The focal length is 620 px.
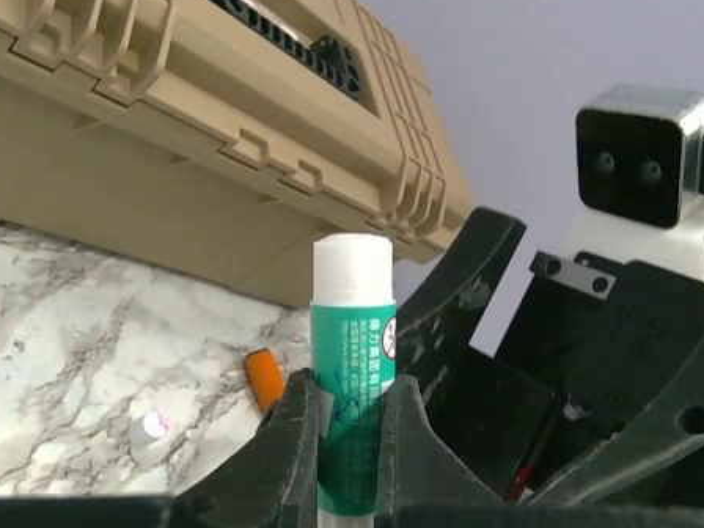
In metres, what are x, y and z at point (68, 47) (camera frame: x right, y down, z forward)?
(-0.134, -0.102, 0.306)

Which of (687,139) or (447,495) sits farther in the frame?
(687,139)

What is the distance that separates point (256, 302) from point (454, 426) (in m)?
0.412

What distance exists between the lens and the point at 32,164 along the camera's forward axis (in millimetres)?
392

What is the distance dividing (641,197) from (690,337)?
56 millimetres

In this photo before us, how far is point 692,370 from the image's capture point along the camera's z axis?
0.158 meters

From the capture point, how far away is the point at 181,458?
1.497 feet

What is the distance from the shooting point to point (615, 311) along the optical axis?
7.77 inches

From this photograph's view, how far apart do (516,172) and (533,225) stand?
6.7 centimetres

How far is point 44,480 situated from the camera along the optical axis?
0.377 metres

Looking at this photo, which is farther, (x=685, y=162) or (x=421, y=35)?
(x=421, y=35)

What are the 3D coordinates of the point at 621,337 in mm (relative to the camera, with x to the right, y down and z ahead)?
(87, 24, 193)

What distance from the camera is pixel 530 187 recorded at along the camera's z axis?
726 mm

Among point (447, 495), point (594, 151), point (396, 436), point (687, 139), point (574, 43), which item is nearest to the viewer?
point (447, 495)

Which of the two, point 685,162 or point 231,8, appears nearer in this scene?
point 685,162

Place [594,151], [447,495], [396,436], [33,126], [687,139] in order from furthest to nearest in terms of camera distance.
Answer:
[33,126]
[594,151]
[687,139]
[396,436]
[447,495]

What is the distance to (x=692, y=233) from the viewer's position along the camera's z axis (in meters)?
0.203

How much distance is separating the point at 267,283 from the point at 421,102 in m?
0.221

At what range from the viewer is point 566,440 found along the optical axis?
0.201m

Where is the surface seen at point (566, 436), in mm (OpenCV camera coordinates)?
(73, 58, 201)

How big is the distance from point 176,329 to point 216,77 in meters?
0.232

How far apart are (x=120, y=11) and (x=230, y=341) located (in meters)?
0.309

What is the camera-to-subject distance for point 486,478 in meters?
0.206
